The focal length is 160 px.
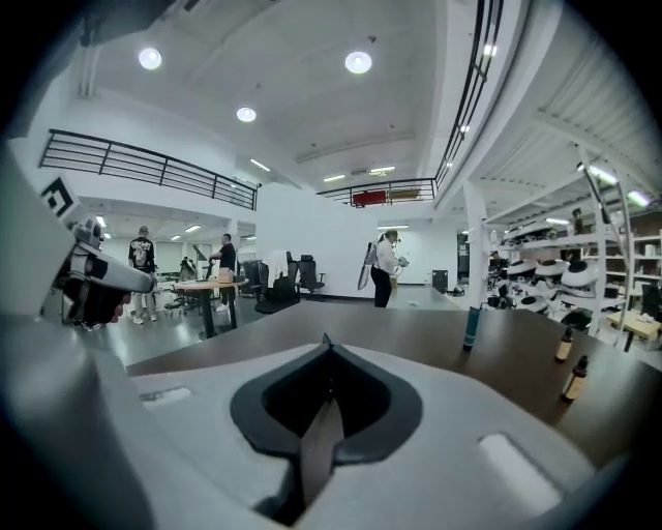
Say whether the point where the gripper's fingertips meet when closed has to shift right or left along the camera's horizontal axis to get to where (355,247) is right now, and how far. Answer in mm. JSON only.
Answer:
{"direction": "right", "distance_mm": 544}

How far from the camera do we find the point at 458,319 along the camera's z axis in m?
0.489

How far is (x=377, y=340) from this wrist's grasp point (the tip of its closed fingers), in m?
0.354

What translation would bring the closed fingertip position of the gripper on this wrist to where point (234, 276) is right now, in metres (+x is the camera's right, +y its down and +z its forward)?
(-1.177, 0.027, 1.596)

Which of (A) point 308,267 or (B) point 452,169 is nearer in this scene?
(B) point 452,169

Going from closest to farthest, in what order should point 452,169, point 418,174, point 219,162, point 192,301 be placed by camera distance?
point 452,169, point 192,301, point 219,162, point 418,174

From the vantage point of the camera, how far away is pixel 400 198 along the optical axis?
15.826 feet

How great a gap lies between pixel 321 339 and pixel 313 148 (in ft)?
24.560

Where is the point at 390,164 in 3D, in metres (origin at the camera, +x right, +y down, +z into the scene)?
(2.809, -5.185, 6.557)

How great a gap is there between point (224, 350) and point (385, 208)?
17.600 ft

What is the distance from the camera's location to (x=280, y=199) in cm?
428.5

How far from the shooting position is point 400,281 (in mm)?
5499

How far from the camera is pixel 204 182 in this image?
3.203 metres

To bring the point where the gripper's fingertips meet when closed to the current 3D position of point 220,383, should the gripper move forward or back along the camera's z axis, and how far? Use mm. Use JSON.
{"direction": "back", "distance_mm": 58}

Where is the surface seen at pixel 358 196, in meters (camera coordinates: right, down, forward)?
(0.895, -2.602, 5.171)

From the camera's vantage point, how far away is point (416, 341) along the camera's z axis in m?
0.379

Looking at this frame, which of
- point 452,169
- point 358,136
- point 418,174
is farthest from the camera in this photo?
point 418,174

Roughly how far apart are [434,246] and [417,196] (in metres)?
1.879

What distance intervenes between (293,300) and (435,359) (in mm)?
1989

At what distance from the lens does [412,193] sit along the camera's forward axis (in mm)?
4635

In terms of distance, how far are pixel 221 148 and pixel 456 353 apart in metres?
6.548

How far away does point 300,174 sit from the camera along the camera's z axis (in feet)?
22.858

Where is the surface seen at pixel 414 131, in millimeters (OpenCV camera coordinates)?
(3046, -5183, 4353)

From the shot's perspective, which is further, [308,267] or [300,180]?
[300,180]

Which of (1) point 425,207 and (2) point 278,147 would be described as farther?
(2) point 278,147

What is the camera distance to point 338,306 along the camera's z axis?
734mm

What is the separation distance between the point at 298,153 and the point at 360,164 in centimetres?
296.3
